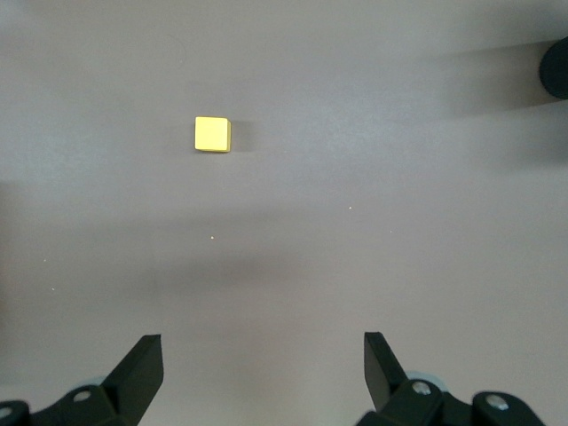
Locate a yellow block with one point.
Answer: (x=213, y=135)
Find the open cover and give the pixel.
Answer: I'd need a view that shows the open cover, and this one doesn't.
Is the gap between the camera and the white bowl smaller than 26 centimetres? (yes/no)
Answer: This image doesn't seem to have a white bowl in it.
